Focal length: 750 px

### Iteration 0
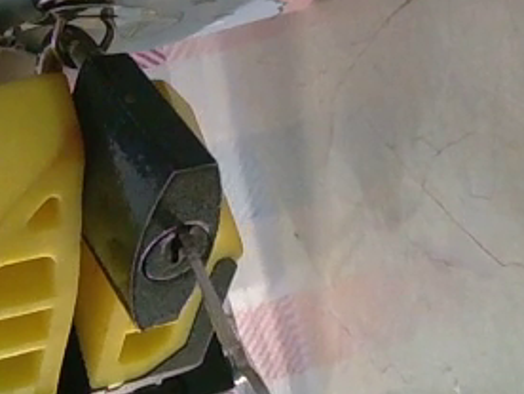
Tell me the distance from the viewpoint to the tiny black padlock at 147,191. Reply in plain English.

The depth is 9.8 centimetres.

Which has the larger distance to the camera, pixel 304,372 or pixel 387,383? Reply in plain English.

pixel 304,372

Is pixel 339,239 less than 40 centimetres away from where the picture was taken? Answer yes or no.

yes

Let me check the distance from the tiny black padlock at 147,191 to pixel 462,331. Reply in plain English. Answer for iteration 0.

Straight line: 8.8 centimetres.


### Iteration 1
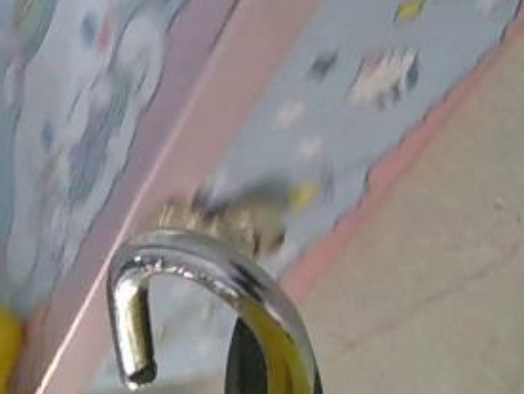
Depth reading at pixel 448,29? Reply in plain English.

14.9 centimetres or so.

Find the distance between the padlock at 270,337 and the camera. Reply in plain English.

It's 8.8 centimetres away.

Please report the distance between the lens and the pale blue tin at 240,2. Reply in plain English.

Approximately 12.0 centimetres.

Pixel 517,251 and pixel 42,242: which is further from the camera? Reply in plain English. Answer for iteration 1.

Pixel 42,242 lies farther out.

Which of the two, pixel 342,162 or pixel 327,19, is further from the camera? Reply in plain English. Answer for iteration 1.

Pixel 342,162, it's more distant.

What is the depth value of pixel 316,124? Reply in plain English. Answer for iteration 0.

Close to 22.6 centimetres.

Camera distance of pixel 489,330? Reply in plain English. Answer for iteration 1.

Maybe 17.1 centimetres.

